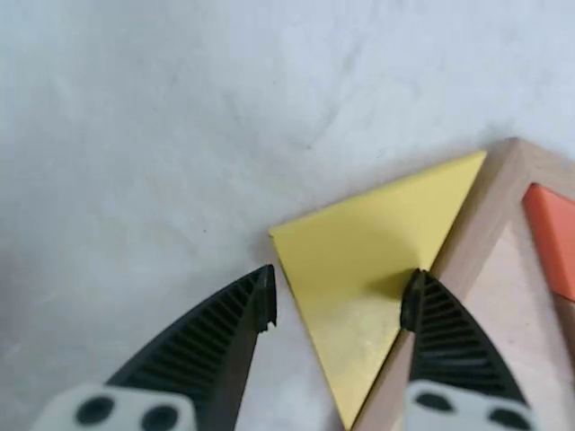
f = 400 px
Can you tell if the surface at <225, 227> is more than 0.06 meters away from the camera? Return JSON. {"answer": true}
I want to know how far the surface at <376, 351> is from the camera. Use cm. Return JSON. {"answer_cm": 13.3}
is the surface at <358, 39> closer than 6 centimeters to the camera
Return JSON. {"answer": false}
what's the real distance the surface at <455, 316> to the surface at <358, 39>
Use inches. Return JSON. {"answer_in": 3.4}
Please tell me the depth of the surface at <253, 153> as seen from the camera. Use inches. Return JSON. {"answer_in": 5.2}
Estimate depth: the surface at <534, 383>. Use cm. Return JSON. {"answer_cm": 13.4}
